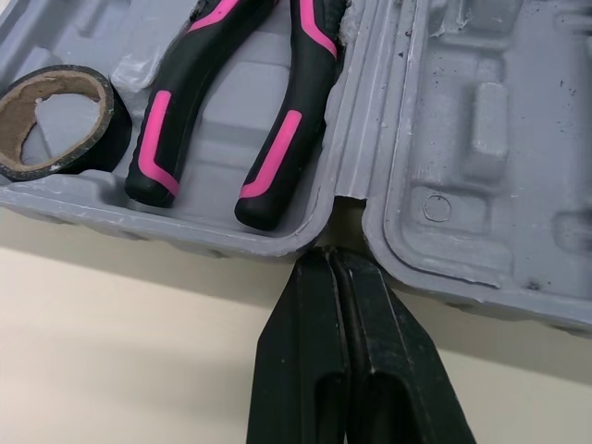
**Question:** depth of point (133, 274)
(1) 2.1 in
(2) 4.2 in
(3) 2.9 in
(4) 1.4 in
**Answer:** 2

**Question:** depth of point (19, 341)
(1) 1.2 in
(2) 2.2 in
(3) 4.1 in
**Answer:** 3

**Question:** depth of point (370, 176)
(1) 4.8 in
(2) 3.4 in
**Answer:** 2

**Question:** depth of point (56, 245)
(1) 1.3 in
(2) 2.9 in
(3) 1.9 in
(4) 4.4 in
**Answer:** 4

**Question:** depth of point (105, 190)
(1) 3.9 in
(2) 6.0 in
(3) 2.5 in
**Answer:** 1

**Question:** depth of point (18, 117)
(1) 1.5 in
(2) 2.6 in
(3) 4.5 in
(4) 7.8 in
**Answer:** 3

